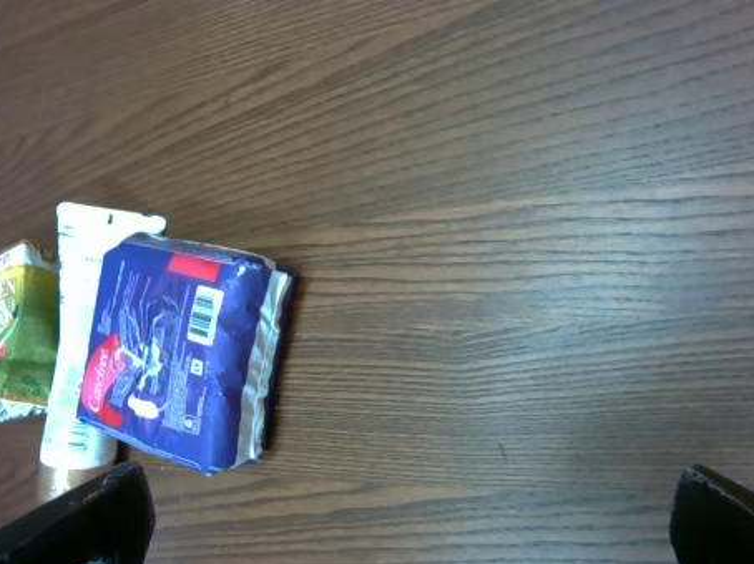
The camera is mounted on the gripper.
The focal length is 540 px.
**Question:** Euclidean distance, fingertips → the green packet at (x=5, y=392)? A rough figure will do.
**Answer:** Approximately 41 centimetres

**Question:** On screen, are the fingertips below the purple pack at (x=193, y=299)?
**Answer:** Yes

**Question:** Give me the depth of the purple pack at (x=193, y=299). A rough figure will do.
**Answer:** Approximately 32 centimetres

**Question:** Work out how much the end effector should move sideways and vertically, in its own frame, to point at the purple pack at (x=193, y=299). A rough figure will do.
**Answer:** 13 centimetres to the left; 6 centimetres down

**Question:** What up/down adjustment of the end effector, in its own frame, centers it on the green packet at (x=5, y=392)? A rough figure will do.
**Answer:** 15 centimetres down

